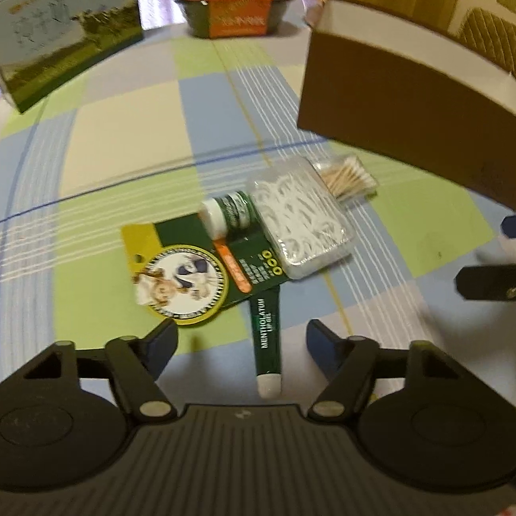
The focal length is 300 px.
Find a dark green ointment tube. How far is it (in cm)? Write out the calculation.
Position in the image: (266, 341)
Edges: (253, 343), (280, 342)
Size in the image = √((280 − 253)² + (343 − 342)²) = 27 px
True size ≈ 1.8 cm
Depth = focal length × true size ÷ size in the image = 300 × 1.8 ÷ 27 = 20.0 cm
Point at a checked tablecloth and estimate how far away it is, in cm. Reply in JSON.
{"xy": [121, 131], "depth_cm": 30.1}
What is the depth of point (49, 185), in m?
0.265
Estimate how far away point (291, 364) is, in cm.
19.0
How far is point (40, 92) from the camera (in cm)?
33.7
